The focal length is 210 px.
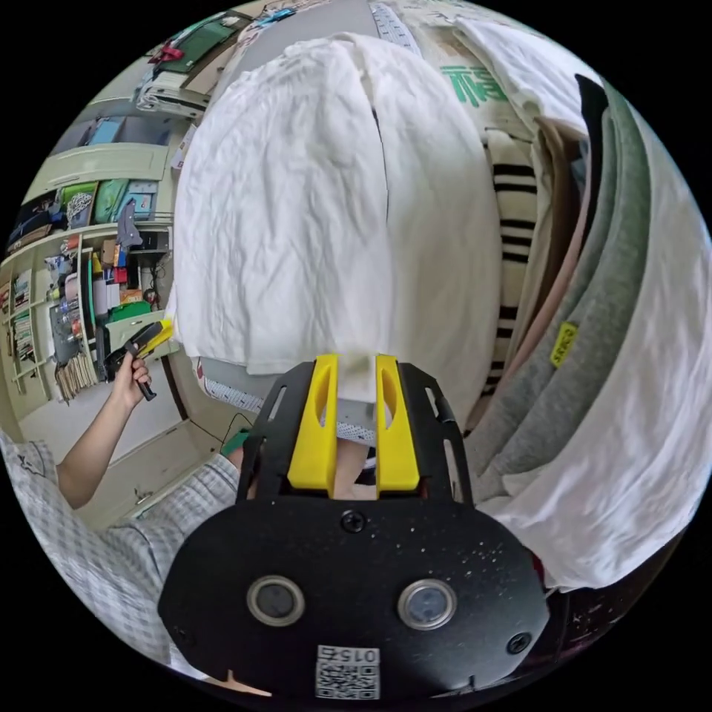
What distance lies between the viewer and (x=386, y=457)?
0.066 m

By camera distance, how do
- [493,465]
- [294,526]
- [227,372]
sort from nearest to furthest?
[294,526], [493,465], [227,372]

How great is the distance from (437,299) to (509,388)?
0.312 feet

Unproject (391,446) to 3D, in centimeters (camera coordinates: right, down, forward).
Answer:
(1.2, 3.0, 7.0)

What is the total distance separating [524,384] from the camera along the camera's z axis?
11.8 cm

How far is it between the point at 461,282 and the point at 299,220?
0.599 feet

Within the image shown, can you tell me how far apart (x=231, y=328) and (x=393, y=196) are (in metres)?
0.284

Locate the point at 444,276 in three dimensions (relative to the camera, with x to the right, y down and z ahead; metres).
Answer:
(0.075, -0.074, 0.162)

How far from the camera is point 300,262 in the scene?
0.210m

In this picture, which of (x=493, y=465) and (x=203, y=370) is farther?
(x=203, y=370)

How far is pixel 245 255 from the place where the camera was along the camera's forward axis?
239 mm

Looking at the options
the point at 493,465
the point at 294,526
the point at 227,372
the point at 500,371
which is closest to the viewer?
the point at 294,526

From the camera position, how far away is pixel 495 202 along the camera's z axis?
123 mm

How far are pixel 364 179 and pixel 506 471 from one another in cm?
27.8

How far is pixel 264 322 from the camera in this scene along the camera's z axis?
24.9cm

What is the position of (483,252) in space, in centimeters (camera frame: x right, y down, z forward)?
(10.5, -9.1, 14.2)

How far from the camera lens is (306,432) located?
74mm

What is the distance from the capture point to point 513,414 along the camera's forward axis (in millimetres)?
128

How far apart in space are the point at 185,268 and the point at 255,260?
24.0 centimetres

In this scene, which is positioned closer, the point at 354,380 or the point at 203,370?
the point at 354,380

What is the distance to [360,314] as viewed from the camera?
20.0 centimetres

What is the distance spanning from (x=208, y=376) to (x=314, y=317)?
32.8 centimetres
